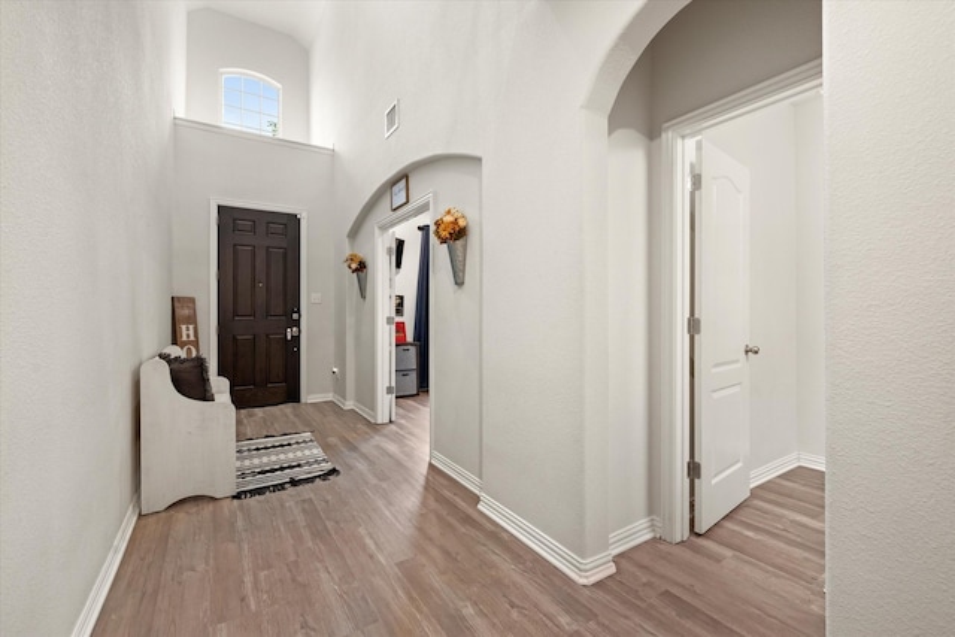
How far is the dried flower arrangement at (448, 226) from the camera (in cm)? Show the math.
Opposite edges: (450, 207), (450, 241)
Physical size ≈ 22.5 cm
Apparent size = 241 − 207 = 34 px
Focal length ≈ 440 px
Distance = focal length × physical size ÷ apparent size = 440 × 22.5 ÷ 34 = 291.2 cm
